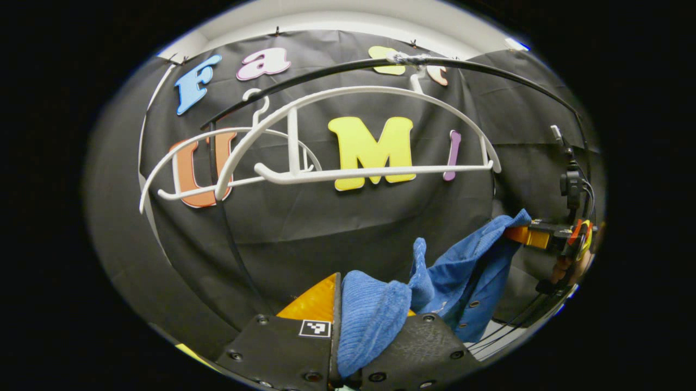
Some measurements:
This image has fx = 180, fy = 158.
Of the spot at <401, 210> and the dark rail at pixel <324, 73>, the shallower in depth is the dark rail at pixel <324, 73>.
The spot at <289, 212> appears at a camera distance of 55.5 cm.
The distance between the lens and the spot at <252, 175> is 50.1 cm.
The distance from the camera to the spot at <322, 154> is 55.5 cm.
The camera is separated from the spot at <361, 229> by 62.3 cm.
In this image, the depth of the spot at <275, 279> is roughly 57.5 cm.
